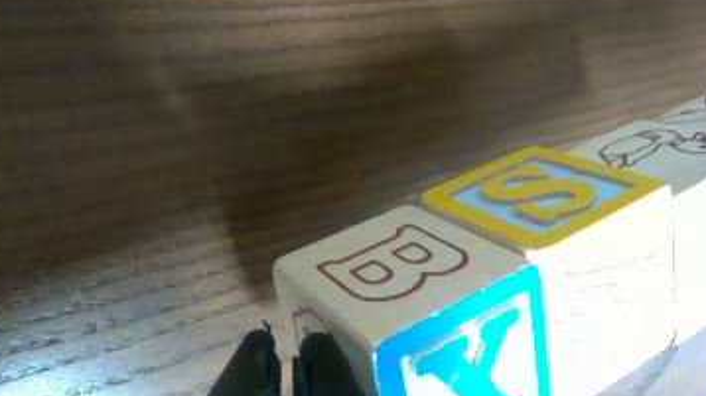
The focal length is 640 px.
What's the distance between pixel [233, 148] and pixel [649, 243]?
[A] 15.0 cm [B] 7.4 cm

[B]

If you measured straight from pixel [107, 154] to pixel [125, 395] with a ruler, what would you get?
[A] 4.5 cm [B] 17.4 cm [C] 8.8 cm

[A]

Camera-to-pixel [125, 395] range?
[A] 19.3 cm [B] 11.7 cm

[B]

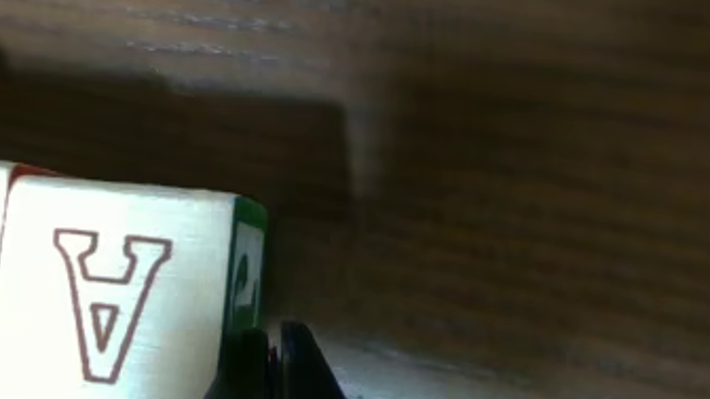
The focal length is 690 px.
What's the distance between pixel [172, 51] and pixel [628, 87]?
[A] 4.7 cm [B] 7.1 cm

[B]

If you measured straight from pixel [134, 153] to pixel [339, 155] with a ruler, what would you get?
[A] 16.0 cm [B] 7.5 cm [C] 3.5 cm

[C]

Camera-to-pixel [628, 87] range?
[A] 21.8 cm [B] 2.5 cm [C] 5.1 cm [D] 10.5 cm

[D]

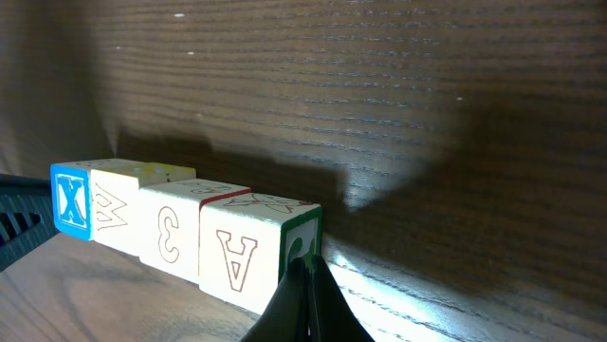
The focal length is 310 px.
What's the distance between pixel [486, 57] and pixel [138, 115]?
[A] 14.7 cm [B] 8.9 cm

[A]

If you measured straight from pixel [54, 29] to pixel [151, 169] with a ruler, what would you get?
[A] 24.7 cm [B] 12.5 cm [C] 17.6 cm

[B]

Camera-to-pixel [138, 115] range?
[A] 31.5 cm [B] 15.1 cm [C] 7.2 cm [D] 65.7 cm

[B]

